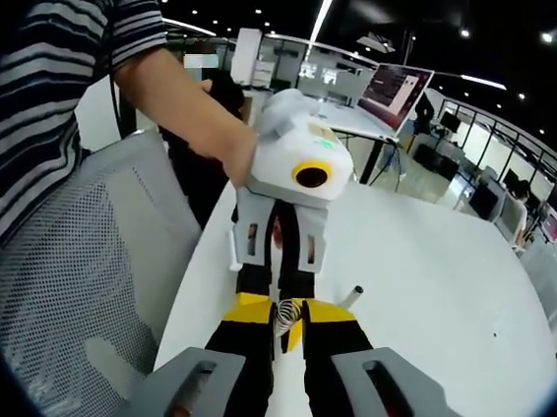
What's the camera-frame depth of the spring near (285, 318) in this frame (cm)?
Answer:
About 11.3 cm
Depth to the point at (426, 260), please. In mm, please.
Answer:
About 350 mm
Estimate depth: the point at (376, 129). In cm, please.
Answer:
About 53.9 cm
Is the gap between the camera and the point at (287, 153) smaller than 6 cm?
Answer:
No
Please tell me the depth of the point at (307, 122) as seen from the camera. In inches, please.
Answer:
About 5.5 in
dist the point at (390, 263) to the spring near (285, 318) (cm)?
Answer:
About 29.4 cm
